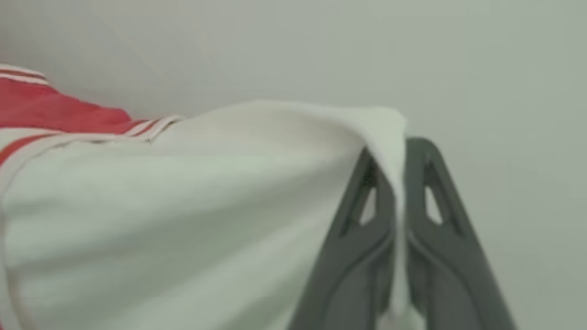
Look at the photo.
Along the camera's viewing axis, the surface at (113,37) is 301 millimeters out.
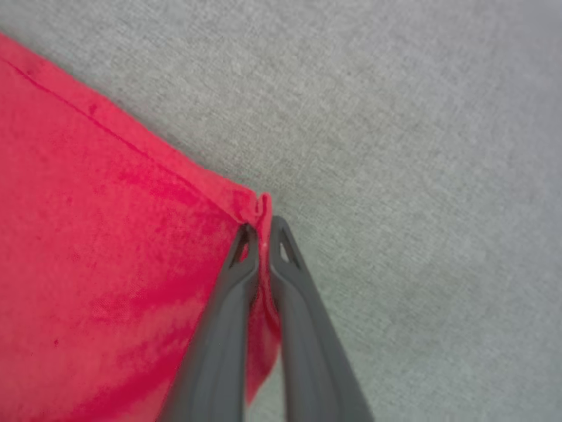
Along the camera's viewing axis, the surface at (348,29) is 129 millimeters out.
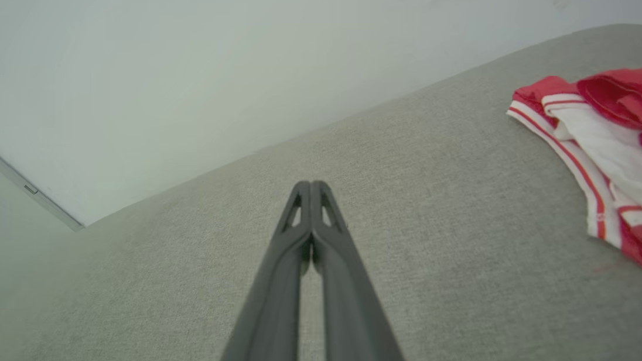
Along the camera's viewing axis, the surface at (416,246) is 210 millimeters out.
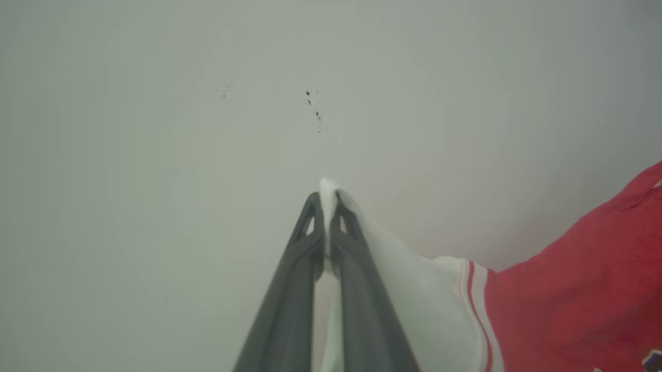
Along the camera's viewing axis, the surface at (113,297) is 290 millimeters out.
